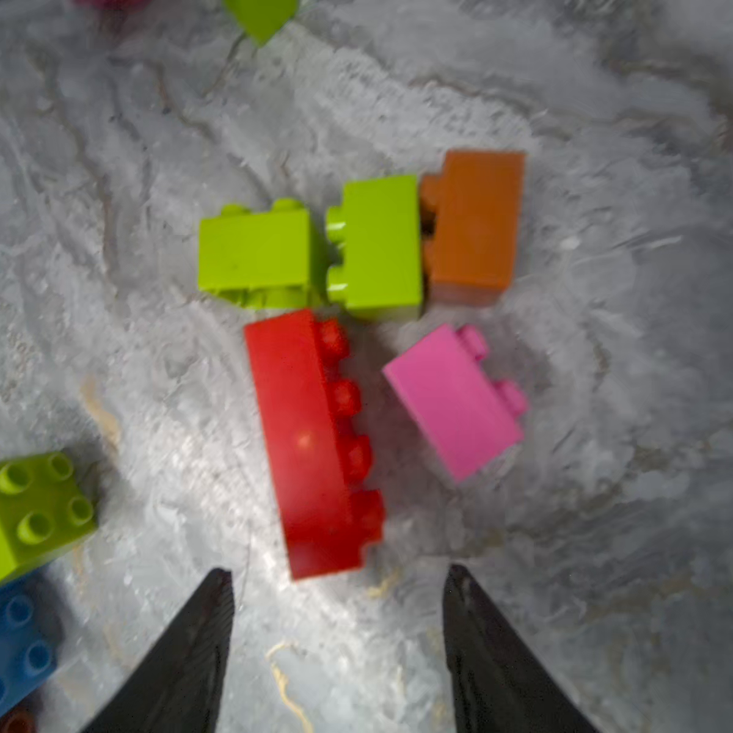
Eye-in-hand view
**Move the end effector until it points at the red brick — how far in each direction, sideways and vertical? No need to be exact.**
left by 8 mm; up by 22 mm

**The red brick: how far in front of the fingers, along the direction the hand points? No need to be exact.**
~23 mm

